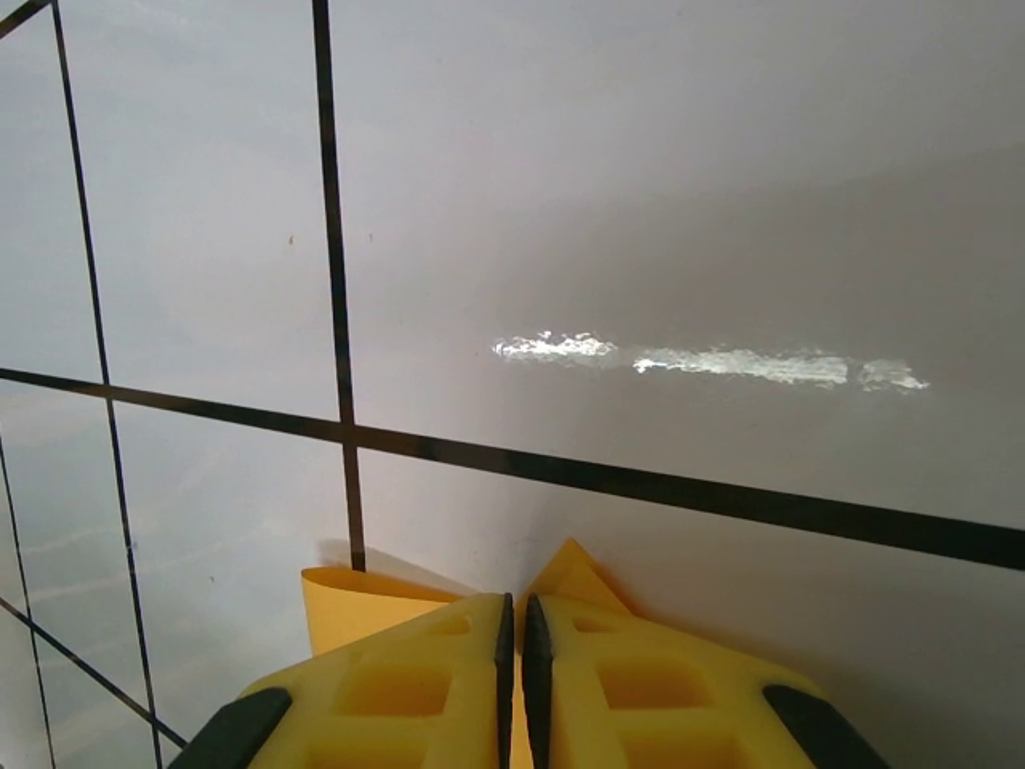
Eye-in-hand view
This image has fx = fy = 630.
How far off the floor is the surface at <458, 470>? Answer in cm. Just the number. 0.0
